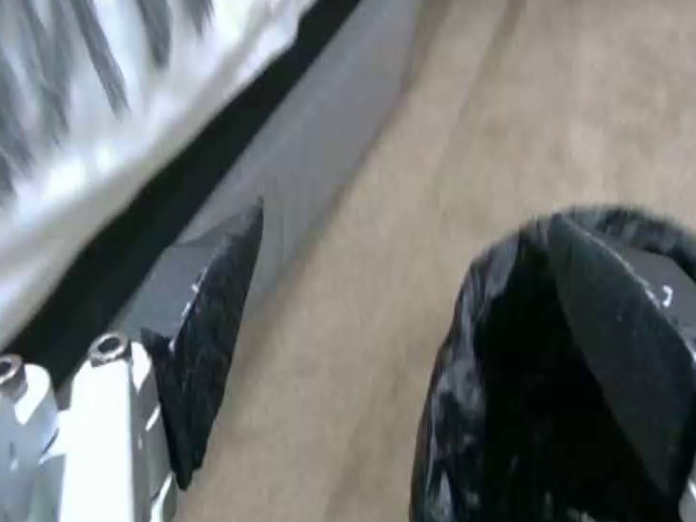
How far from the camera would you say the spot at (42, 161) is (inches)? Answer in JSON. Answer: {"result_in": 10.4}
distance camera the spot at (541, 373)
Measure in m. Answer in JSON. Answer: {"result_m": 0.360}
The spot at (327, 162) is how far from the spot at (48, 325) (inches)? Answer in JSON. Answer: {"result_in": 16.4}
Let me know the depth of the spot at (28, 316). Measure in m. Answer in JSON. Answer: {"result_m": 0.299}
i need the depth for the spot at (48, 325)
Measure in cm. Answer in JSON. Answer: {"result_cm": 33.4}
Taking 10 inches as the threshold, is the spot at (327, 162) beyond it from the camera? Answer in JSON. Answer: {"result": true}
